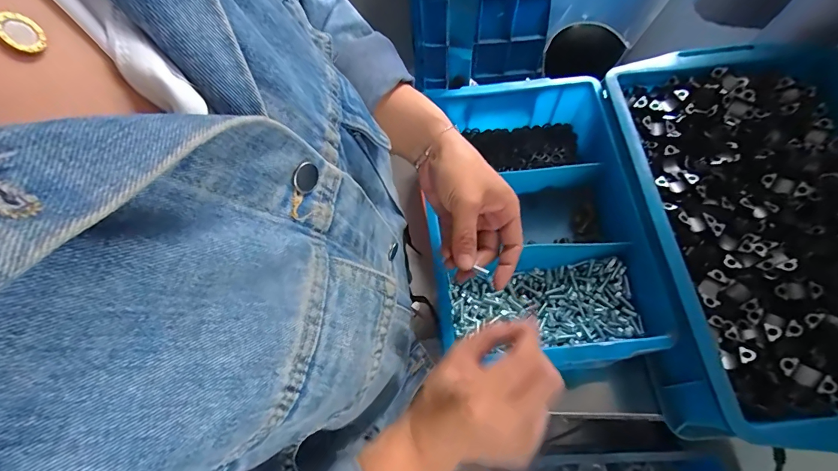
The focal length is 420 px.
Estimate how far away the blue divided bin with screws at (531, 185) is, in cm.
51.0
